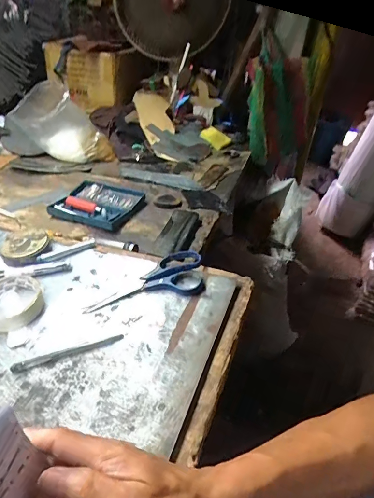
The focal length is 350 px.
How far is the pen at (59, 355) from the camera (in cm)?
42.8
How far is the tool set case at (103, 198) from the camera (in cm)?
72.7
